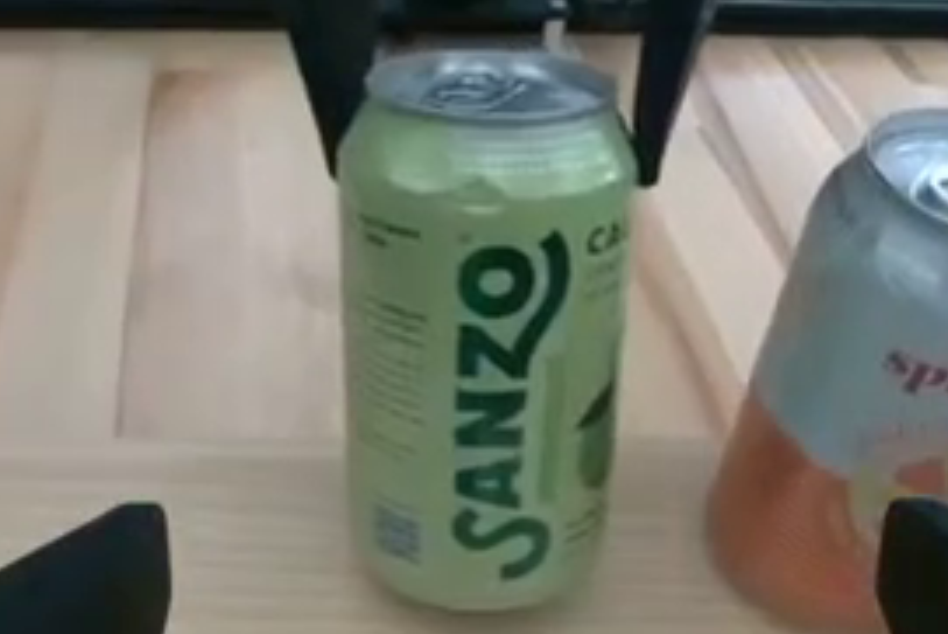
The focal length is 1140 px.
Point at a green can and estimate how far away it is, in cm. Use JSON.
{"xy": [484, 152], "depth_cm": 22.9}
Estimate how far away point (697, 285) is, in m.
0.482
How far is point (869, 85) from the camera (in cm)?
64.0
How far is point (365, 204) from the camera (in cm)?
24.0
